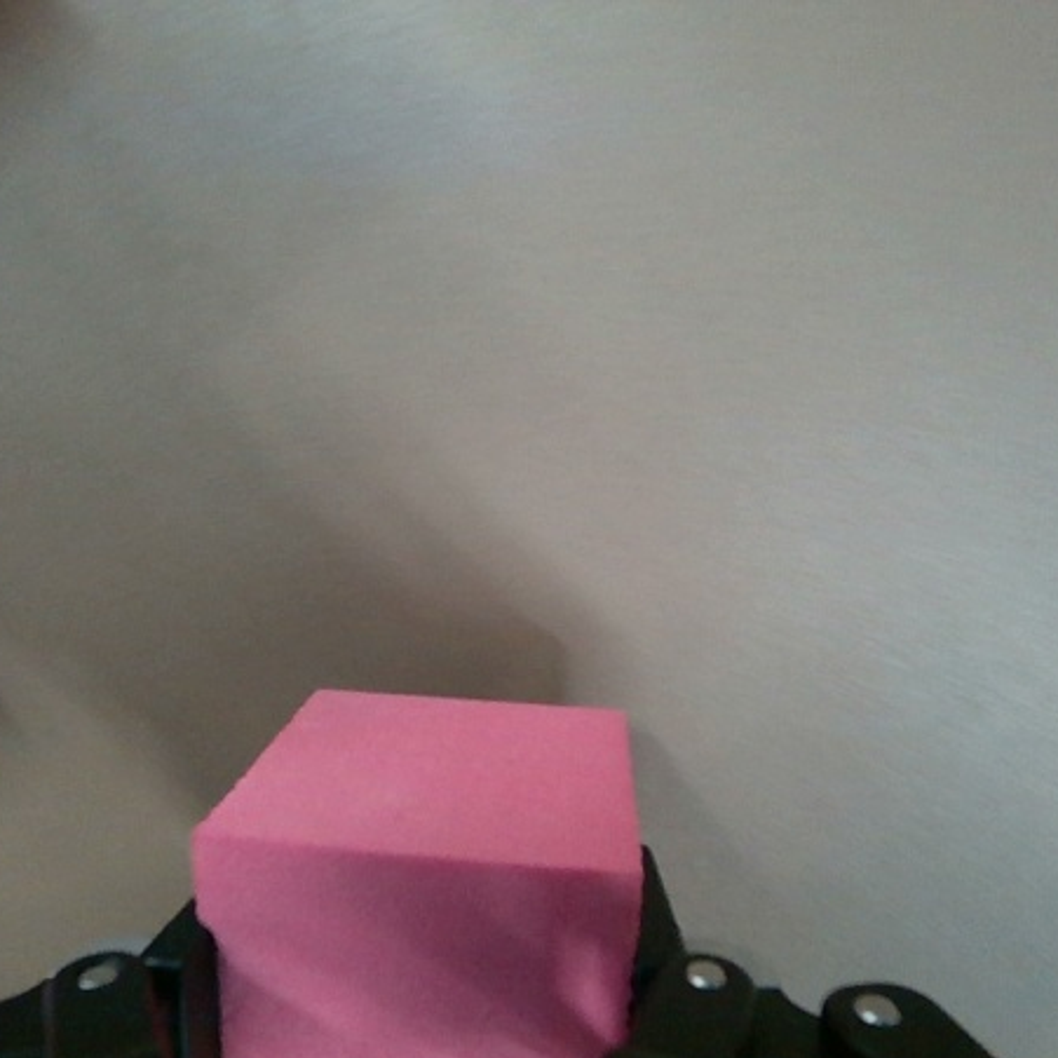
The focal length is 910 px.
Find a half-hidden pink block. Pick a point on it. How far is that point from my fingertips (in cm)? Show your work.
Where the fingertips would meet: pixel (440, 917), depth ≈ 16.4 cm
Half-hidden pink block: pixel (421, 869), depth ≈ 11.2 cm
Ahead = object depth - fingertip depth = 11.2 - 16.4 = -5.2 cm
Right of the fingertips ≈ 0.1 cm
Down from the fingertips ≈ -2.6 cm
Distance = √(ahead² + right² + down²) = √((-5.2)² + 0.1² + (-2.6)²) = 5.8 cm
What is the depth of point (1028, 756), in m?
0.183
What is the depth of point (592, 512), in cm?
18.1
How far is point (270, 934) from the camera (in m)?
0.117
